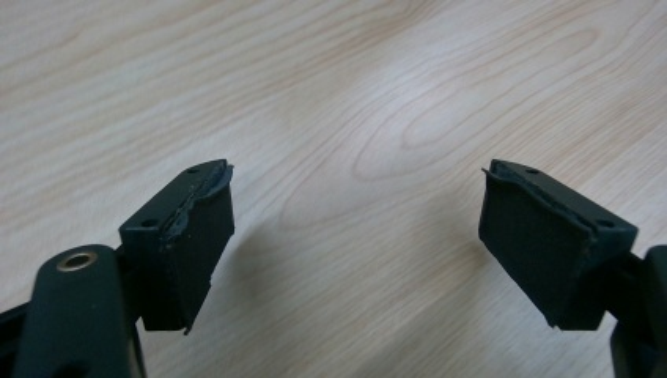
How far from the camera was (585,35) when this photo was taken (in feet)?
0.49

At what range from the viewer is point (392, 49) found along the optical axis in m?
0.15

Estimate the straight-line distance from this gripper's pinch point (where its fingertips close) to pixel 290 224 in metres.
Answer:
0.03

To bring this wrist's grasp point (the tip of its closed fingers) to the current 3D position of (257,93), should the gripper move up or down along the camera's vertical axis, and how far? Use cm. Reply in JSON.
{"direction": "up", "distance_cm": 4.1}

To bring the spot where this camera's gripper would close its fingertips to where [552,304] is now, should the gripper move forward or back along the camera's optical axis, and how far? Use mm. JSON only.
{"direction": "back", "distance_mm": 34}

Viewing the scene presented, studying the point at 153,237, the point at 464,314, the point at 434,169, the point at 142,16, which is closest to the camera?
the point at 153,237

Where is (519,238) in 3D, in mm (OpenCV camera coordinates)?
(47, 13, 86)

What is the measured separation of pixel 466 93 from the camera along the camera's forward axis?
14.5 cm

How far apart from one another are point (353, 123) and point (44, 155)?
0.12 meters

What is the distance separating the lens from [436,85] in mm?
146

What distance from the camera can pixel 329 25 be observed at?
0.15 metres

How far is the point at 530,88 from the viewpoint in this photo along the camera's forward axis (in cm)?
14.5

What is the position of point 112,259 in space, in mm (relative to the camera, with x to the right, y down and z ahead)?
(-43, 14, 66)

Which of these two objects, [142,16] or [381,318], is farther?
[142,16]

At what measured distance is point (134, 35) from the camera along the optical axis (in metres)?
0.15

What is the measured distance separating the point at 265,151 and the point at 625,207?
13.2 cm

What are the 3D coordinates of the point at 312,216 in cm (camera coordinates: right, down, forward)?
(-0.8, 1.0, 12.4)

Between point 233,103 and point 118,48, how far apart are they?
6.5 cm

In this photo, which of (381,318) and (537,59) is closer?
(381,318)

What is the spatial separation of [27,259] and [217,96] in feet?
0.28

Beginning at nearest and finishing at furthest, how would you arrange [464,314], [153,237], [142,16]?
[153,237] < [464,314] < [142,16]

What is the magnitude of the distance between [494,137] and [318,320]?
97 millimetres

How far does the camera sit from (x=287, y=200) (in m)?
0.13

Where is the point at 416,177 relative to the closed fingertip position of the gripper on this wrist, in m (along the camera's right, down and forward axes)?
(0.021, -0.007, 0.018)

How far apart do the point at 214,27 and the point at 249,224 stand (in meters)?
0.10

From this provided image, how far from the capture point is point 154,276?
6.9 centimetres

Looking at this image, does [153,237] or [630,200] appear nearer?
[153,237]
